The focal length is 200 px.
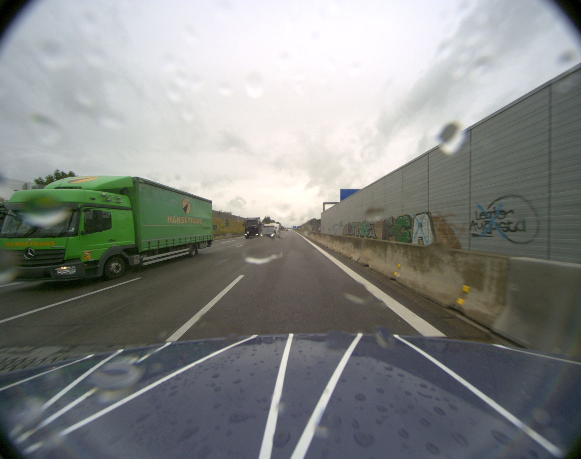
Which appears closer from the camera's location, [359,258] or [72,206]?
[72,206]

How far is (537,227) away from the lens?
4.71 meters

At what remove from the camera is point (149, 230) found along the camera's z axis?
829 cm

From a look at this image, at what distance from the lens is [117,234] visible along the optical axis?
6991mm

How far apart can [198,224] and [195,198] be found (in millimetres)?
1610

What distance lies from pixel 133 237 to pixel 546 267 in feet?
39.7

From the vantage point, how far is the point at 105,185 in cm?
706

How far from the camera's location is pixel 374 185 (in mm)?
14101

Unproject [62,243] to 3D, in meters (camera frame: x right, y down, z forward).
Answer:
(-6.42, 0.33, 5.72)

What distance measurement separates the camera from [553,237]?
4.48 metres

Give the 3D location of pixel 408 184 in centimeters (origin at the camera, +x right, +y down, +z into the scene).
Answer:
(572, -232, 997)

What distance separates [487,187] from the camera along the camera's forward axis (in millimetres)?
5908

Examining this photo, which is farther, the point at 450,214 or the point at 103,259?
the point at 450,214

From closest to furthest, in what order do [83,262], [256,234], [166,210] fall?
[83,262]
[166,210]
[256,234]

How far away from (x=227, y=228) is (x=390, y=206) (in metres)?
46.1

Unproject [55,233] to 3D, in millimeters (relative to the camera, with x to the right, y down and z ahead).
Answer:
(-7527, 57, 6500)

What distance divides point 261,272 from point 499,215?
24.8 ft

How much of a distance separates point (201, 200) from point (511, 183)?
14.1 m

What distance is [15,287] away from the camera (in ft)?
21.8

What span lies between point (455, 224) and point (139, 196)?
11.7 meters

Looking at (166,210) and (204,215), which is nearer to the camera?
(166,210)

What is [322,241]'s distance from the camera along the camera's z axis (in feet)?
63.4

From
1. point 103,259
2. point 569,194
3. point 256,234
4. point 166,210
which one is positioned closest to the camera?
point 569,194
